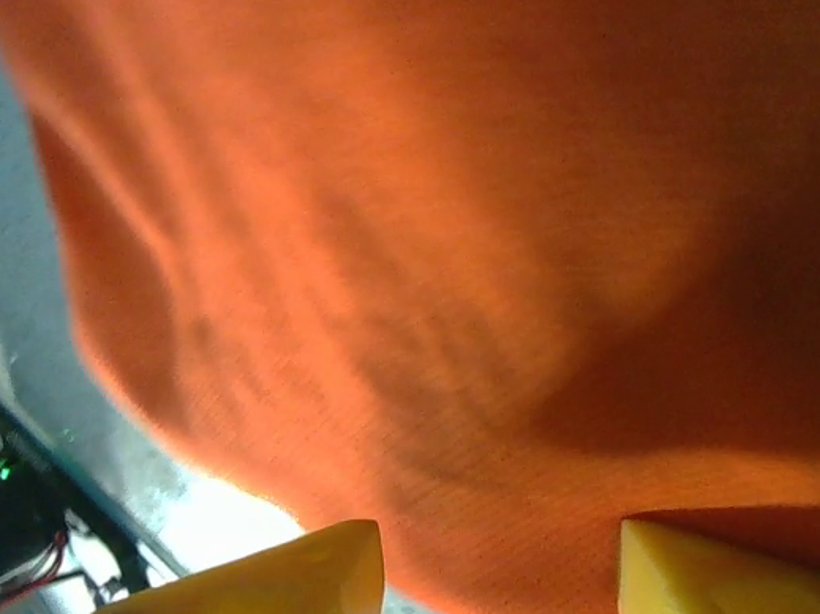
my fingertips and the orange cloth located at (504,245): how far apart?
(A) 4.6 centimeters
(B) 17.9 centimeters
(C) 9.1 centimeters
(A) 4.6 centimeters
